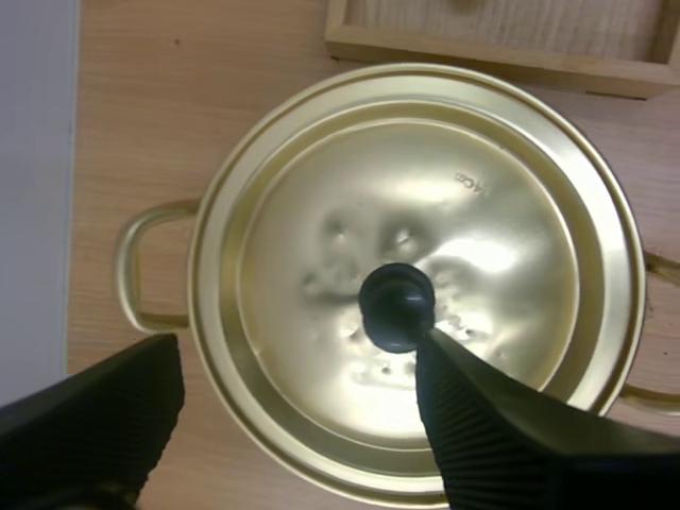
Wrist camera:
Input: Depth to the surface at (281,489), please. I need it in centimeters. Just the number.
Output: 25.9
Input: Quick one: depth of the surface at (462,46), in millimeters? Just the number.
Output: 188
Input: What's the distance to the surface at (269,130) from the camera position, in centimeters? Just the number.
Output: 15.3
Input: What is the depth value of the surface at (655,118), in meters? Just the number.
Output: 0.203
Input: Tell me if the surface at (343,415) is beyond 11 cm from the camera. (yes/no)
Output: yes
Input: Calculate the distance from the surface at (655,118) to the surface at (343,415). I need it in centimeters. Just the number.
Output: 20.7
